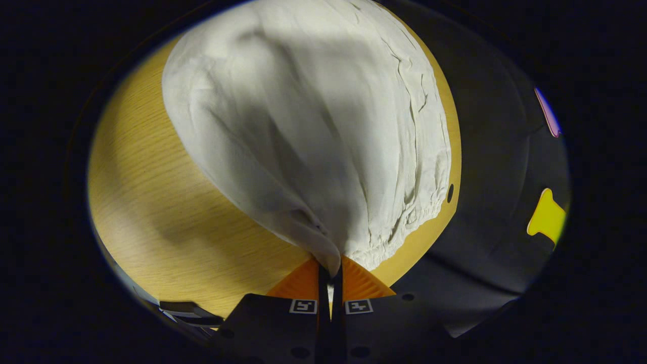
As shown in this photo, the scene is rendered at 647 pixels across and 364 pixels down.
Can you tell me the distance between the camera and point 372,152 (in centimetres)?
14.0

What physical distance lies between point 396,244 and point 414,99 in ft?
0.742

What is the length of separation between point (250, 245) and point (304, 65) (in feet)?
0.542

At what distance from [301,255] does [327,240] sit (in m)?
0.029

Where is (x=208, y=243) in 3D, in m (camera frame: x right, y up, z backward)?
(-0.083, -0.047, -0.087)

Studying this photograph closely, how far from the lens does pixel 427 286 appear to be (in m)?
0.400

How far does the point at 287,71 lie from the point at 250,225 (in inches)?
5.24

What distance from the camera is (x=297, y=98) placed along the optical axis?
101 mm

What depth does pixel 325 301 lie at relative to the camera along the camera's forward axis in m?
0.068

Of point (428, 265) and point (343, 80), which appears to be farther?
point (428, 265)

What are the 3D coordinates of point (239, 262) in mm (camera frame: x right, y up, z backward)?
(-66, -67, -100)

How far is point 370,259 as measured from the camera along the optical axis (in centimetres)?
15.8

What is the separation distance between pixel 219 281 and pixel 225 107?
0.151 m

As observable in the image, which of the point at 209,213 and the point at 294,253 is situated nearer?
the point at 209,213

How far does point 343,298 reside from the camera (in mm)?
71

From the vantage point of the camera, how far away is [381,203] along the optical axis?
15.2 centimetres

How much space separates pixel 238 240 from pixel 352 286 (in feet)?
0.281

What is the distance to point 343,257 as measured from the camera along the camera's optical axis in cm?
12.7

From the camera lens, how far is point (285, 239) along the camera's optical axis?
11.2 cm

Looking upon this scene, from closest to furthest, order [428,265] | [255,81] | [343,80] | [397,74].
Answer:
[255,81] < [343,80] < [397,74] < [428,265]

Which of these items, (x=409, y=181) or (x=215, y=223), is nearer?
(x=215, y=223)

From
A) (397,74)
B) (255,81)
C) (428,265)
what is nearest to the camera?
(255,81)

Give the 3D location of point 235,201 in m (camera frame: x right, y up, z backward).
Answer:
(-0.057, -0.011, -0.093)
